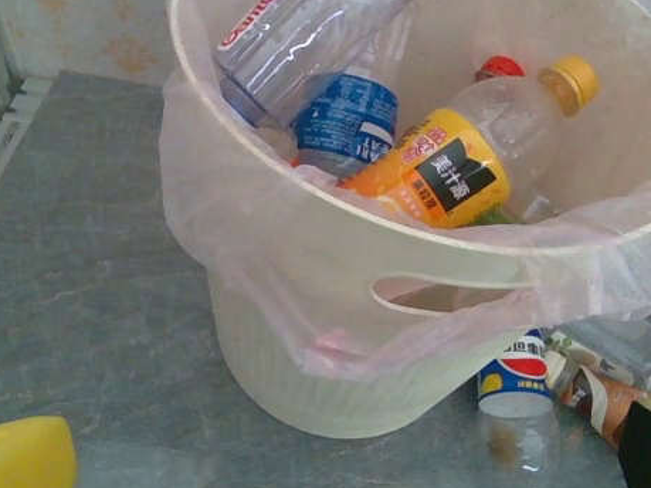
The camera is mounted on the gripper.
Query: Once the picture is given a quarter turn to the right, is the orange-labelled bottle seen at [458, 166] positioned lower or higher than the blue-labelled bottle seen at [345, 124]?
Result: lower
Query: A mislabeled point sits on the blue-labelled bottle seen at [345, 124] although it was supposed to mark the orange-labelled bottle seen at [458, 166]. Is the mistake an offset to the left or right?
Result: left
